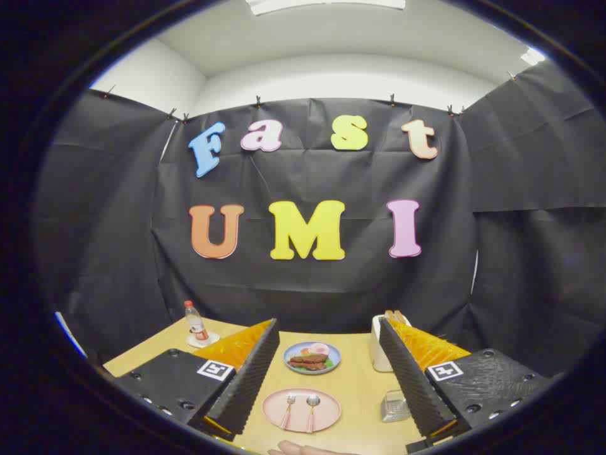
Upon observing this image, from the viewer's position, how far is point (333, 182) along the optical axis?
0.957 meters

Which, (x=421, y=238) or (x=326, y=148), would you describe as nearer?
(x=421, y=238)

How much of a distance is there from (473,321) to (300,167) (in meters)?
1.322

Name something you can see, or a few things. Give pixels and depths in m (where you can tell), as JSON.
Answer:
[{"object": "pink plate", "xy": [302, 409]}, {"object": "wire cutlery holder", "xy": [394, 405]}, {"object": "small bottle", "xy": [195, 322], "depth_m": 0.606}, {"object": "white toaster-like container", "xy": [376, 358], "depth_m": 0.484}]

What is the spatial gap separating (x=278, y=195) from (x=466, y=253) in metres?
1.023

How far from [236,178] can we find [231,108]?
652 millimetres

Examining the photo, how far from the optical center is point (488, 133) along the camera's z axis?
0.609 metres

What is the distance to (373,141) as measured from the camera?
962mm

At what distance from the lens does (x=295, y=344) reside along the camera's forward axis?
65.5cm

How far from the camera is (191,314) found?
607 mm

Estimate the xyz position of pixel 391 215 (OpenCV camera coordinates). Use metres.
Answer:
(0.420, -0.066, 0.906)

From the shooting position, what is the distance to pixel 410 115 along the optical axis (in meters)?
0.950

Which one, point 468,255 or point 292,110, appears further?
point 292,110

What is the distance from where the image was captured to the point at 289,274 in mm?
926

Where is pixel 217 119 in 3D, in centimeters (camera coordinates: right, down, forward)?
(-61.3, -81.8, 109.2)

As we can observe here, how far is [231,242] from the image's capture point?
0.979 metres

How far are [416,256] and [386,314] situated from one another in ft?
1.369
